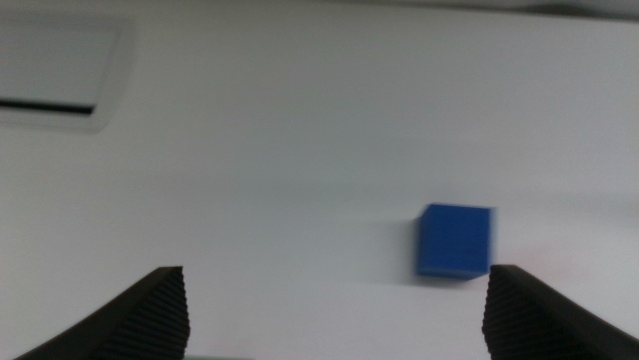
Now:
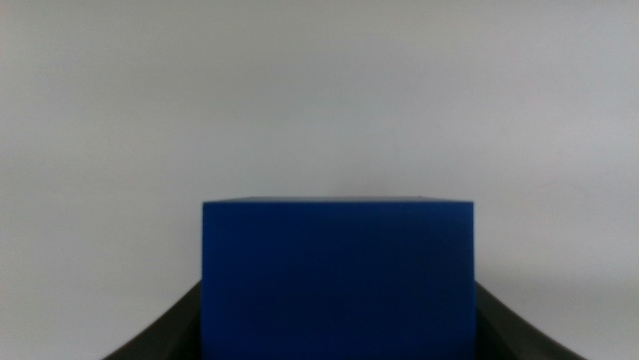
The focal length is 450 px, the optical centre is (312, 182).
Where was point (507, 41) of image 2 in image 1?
[332, 247]
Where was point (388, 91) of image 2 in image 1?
[256, 279]
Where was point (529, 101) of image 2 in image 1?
[347, 286]
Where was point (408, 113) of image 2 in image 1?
[269, 294]
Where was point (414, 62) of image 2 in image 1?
[274, 260]
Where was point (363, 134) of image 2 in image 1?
[238, 309]
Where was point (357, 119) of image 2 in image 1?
[235, 298]
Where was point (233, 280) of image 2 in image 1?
on the gripper
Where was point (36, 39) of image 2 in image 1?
[15, 243]
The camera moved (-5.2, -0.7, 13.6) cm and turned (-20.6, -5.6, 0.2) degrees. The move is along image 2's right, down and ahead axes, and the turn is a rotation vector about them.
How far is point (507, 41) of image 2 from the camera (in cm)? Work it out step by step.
Same point in image 1: (332, 247)
Lens distortion: small
Without the rotation = (332, 247) rotated by (20.6, 5.6, -0.2) degrees = (377, 83)
Disparity in x = 377 − 507 = -130 px
Pixels from centre = 377 − 312 = 65 px
Depth = (focal length × move right − pixels from centre × move ahead) ÷ disparity = (450 × (-5.2) − 65 × 13.6) ÷ (-130) = (-2340 − 884) ÷ (-130) = -3224 ÷ (-130) = 24.8 cm
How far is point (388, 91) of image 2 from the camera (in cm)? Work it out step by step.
Same point in image 1: (256, 279)
Lens distortion: small
Without the rotation = (256, 279) rotated by (20.6, 5.6, -0.2) degrees = (301, 115)
Disparity in x = 301 − 388 = -87 px
Pixels from centre = 301 − 312 = -11 px
Depth = (focal length × move right − pixels from centre × move ahead) ÷ disparity = (450 × (-5.2) − (-11) × 13.6) ÷ (-87) = (-2340 − (-149.6)) ÷ (-87) = -2190.4 ÷ (-87) = 25.2 cm
